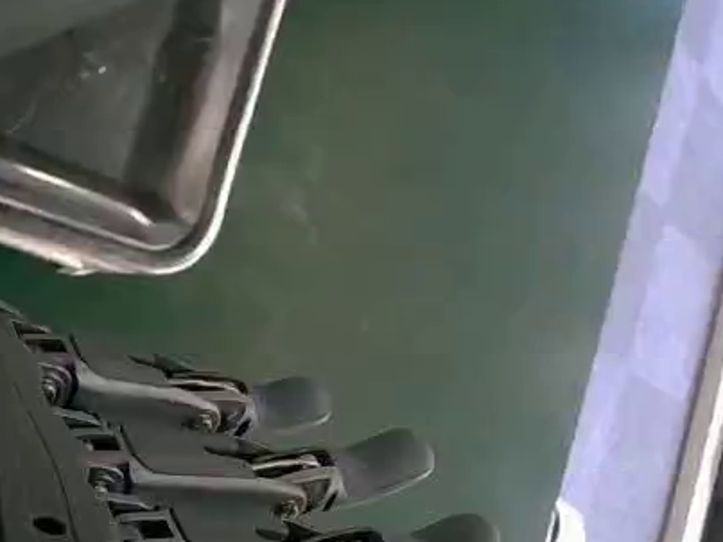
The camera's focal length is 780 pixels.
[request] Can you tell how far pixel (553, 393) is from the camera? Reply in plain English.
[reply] I'd say 53.3 cm.
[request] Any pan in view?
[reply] Yes.
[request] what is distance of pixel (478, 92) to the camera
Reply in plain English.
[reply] Estimated at 44.7 cm.
